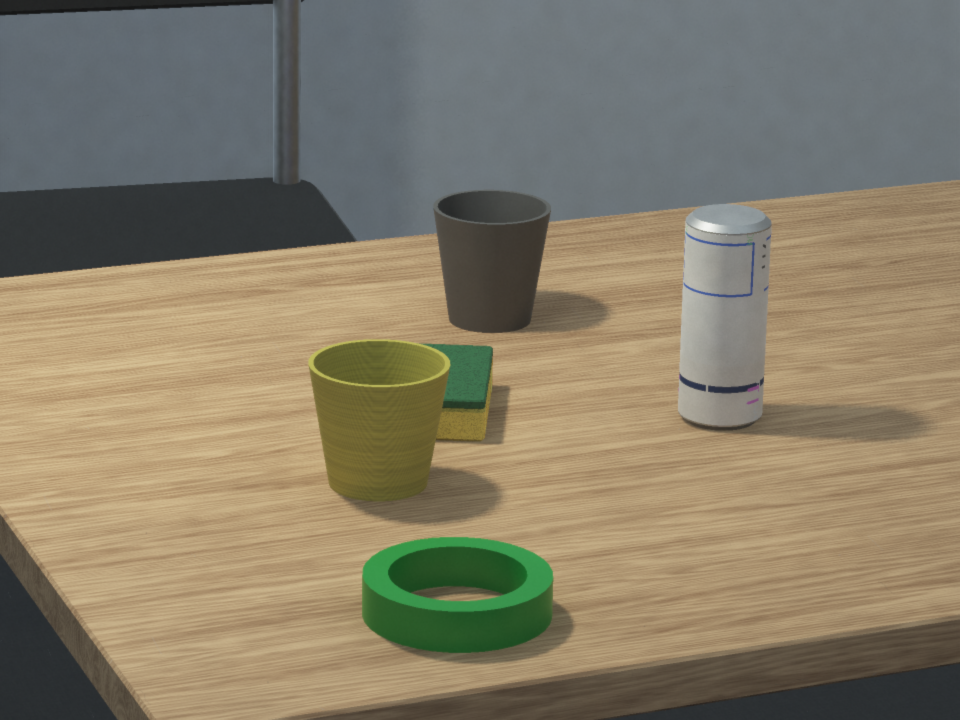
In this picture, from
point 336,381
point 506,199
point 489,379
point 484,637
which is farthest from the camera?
point 506,199

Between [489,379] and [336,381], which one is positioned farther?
[489,379]

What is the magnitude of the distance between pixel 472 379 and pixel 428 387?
14.7 centimetres

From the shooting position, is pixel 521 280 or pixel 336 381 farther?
pixel 521 280

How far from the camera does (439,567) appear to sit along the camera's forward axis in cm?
197.9

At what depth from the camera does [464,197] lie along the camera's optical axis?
242.0 cm

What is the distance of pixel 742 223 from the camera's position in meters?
2.184

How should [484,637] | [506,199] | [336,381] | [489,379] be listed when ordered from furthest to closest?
[506,199] > [489,379] > [336,381] > [484,637]

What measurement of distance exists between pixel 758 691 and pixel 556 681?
12.2 cm

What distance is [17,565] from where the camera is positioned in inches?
80.74

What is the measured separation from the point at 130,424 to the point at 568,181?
2.512 m

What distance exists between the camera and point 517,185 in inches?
183.96

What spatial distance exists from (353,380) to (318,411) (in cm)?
4.8

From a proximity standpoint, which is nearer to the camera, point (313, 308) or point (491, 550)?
point (491, 550)

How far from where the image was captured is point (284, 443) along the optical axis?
7.180ft

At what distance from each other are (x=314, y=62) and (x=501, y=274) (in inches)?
87.04

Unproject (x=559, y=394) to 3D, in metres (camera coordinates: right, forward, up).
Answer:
(0.051, 2.281, -0.022)

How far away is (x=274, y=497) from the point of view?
2104 mm

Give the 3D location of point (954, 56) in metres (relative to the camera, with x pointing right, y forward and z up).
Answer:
(0.635, 4.771, 0.406)

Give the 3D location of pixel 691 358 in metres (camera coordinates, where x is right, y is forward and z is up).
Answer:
(0.131, 2.214, 0.001)

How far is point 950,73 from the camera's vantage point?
15.674 feet

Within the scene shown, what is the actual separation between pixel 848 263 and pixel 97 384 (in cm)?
58.1

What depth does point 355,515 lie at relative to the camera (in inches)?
81.89
